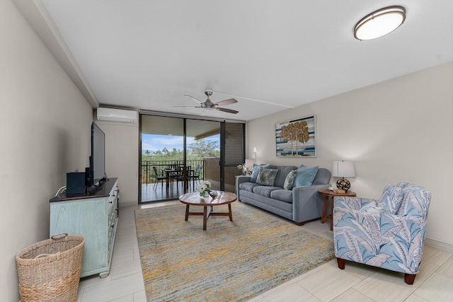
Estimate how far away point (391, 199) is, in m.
2.047
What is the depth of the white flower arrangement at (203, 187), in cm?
343.6
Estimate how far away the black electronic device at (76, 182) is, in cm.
200.8
